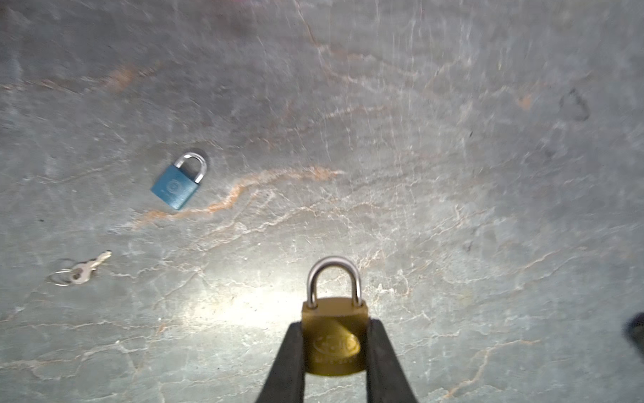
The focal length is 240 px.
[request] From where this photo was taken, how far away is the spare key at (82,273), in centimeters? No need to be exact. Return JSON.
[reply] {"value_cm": 19}
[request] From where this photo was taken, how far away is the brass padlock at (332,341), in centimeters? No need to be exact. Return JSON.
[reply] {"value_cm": 8}
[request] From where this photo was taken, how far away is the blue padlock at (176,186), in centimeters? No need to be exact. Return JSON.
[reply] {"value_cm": 19}
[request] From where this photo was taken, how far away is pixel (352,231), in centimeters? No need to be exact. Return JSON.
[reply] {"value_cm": 23}
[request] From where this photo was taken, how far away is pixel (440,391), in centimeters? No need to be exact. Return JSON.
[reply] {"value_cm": 26}
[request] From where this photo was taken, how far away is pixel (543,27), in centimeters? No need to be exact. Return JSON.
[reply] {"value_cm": 25}
